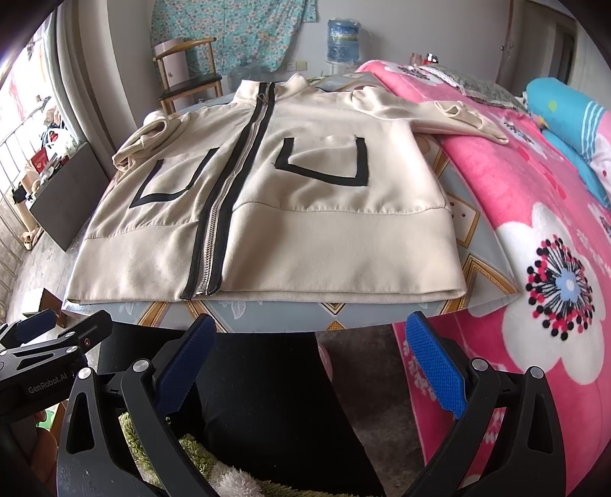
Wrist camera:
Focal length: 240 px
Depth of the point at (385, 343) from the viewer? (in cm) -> 62.3
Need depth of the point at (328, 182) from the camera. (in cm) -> 25.2
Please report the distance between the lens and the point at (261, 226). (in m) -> 0.208
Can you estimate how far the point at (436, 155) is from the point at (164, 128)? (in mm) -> 466
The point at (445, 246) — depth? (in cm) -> 18.6
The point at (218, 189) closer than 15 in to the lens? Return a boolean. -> True
